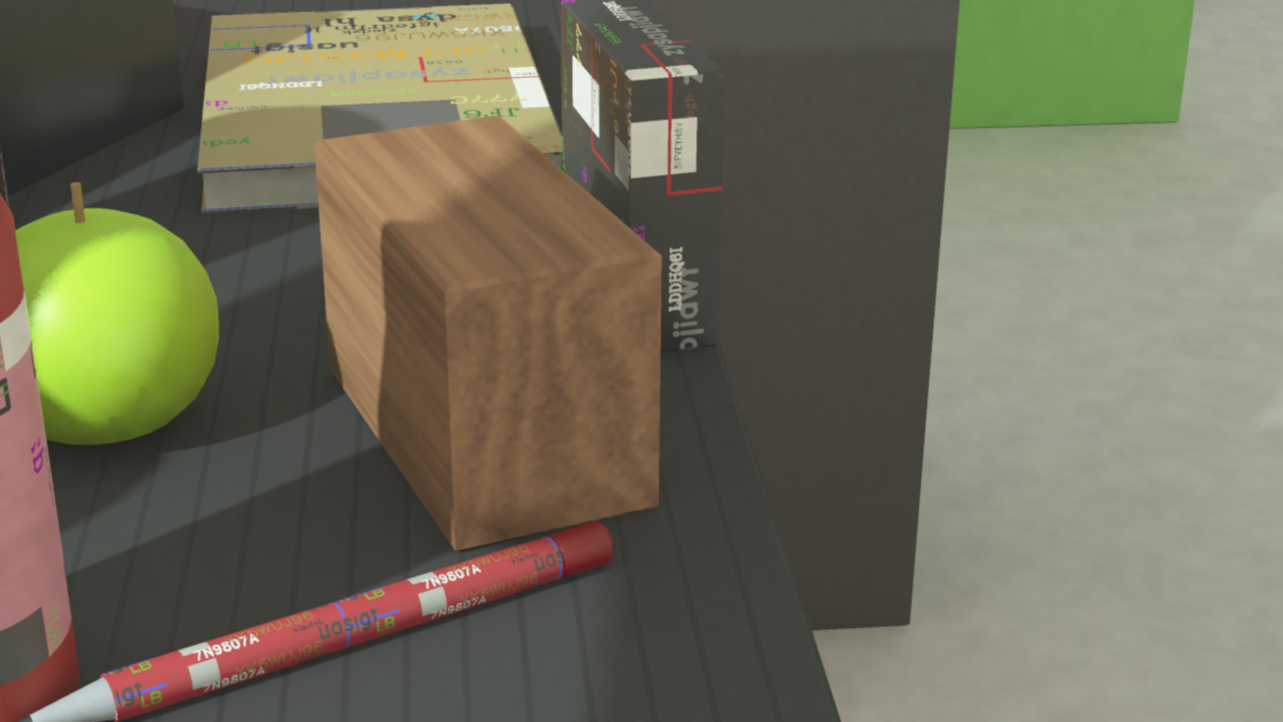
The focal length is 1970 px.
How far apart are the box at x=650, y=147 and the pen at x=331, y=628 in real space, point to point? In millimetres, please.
177mm

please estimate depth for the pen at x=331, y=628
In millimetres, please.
430mm

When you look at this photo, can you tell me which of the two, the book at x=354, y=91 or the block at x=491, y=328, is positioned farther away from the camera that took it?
the book

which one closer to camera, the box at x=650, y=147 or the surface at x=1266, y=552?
the box at x=650, y=147

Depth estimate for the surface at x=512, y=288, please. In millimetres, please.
448mm

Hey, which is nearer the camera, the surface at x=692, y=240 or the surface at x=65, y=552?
the surface at x=65, y=552

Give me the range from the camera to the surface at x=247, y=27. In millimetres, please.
805mm

